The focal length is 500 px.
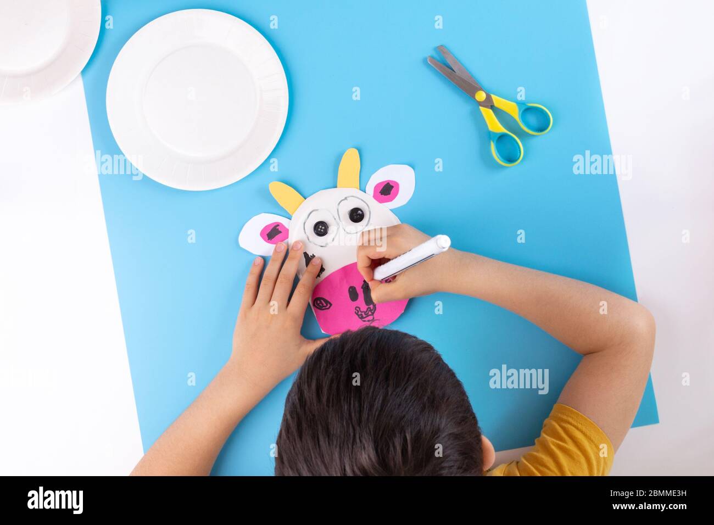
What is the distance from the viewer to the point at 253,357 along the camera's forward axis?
65cm

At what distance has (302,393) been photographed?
1.51 ft

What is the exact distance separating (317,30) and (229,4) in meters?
0.12

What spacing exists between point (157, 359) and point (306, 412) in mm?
326

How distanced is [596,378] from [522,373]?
0.33ft

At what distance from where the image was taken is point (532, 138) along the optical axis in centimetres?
68

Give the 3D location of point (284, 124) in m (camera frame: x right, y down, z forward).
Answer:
(-0.10, -0.18, 0.66)

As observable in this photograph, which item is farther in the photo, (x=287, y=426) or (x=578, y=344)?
(x=578, y=344)

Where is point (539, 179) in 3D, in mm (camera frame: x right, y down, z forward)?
(247, -113, 679)

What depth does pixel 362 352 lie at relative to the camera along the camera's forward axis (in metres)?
0.46

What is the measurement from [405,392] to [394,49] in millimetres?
461

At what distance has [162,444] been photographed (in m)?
0.64

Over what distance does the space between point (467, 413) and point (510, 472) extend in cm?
19

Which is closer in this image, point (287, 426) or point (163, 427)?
point (287, 426)

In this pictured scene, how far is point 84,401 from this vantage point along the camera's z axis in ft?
2.26

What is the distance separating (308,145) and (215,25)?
193mm

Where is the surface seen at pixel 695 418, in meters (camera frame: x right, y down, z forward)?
(0.47, 0.22, 0.70)

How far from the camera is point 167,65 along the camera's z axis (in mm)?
650

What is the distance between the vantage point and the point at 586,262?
26.9 inches

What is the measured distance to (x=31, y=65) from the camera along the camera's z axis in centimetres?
65
